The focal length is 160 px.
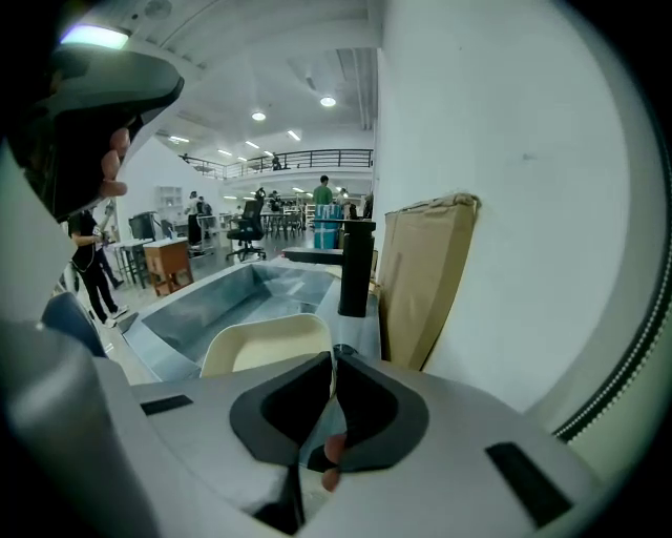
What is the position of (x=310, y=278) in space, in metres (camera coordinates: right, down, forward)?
(-0.092, 0.032, 0.551)

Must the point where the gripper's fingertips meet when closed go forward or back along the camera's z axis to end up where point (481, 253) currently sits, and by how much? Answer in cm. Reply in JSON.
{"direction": "back", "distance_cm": 2.4}

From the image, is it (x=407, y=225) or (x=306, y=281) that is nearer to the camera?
(x=407, y=225)

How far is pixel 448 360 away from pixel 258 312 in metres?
0.531

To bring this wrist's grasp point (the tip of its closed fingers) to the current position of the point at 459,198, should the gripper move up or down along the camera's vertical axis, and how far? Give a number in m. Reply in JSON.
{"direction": "up", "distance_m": 0.104}

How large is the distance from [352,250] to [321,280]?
0.990ft

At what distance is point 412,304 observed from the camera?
0.585 feet

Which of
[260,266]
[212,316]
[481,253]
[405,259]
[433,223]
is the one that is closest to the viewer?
[481,253]

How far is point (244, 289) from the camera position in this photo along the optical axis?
21.55 inches

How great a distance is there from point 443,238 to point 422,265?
0.050 m

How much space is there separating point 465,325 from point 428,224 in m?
0.107

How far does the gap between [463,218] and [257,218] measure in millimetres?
2809

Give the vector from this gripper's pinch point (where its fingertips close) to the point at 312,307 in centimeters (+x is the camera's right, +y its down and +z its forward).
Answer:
(-8.0, 8.2, 45.2)

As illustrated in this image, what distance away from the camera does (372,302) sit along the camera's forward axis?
0.347 m

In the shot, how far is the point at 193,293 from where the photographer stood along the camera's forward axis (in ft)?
1.117

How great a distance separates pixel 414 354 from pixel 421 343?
19 mm

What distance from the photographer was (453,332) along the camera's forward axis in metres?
0.104

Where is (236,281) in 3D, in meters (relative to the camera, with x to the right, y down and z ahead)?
(-0.353, 0.039, 0.506)

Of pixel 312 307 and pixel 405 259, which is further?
pixel 312 307

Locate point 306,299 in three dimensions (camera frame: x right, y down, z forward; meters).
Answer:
(-0.114, 0.113, 0.582)

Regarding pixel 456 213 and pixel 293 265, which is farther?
pixel 293 265

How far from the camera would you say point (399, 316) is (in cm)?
22.6

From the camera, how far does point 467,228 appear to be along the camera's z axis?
9.2cm

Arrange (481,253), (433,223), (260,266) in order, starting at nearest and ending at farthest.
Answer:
(481,253), (433,223), (260,266)

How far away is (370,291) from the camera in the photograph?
0.376 metres

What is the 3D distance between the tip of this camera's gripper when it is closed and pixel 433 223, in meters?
0.147

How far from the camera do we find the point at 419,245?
0.177 m
